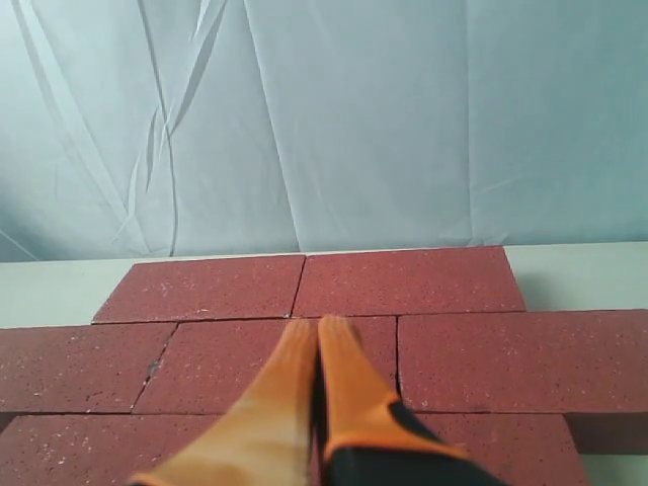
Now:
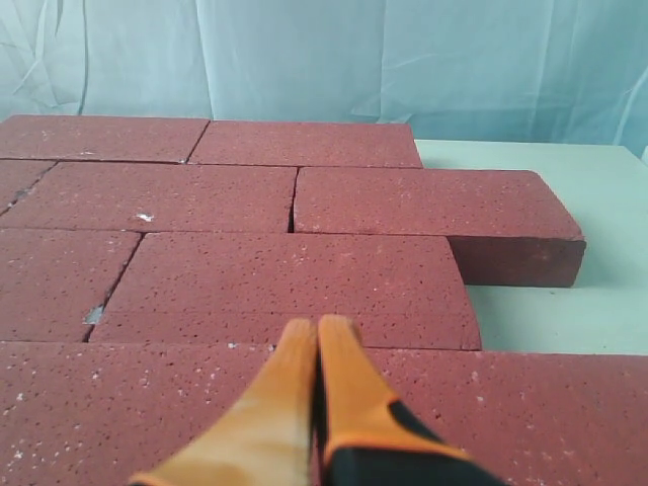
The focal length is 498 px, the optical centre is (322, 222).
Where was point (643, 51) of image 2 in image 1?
out of view
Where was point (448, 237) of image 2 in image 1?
[565, 415]
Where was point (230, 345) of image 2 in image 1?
out of view
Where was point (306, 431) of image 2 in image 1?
on the gripper
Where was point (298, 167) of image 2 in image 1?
[396, 316]
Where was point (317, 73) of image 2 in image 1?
[403, 194]
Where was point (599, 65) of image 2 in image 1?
out of view
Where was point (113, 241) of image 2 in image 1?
hidden
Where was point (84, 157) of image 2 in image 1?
[200, 316]
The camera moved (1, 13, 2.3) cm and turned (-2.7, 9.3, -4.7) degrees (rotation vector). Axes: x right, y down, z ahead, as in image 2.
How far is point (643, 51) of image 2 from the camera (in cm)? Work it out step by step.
Match in image 1: out of view, so can't triangulate
Estimated depth ≈ 61.1 cm
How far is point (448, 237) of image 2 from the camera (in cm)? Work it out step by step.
Match in image 1: (565, 415)
Lens distortion: small
Corrected for the turn = (565, 415) rotated by (2.7, -9.3, 4.7) degrees = (454, 393)
Shift in y = 393 - 237 = 156 px
Pixels from centre = 393 - 222 = 171 px
Depth = (focal length * move down - pixels from centre * move ahead) / shift = (498 * 13 - 171 * 2.3) / 156 = (6474 - 393.3) / 156 = 6080.7 / 156 = 39.0 cm
